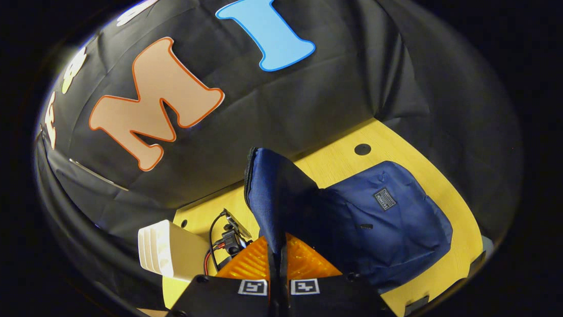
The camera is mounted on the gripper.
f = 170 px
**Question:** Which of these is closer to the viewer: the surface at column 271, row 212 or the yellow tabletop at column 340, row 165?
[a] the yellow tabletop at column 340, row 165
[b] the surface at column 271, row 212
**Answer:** b

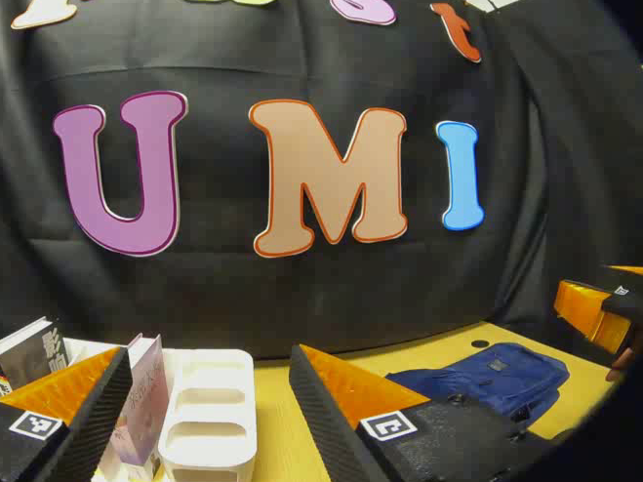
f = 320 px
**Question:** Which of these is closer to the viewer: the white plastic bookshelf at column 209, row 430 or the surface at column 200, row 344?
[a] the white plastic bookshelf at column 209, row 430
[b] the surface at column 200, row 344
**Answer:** a

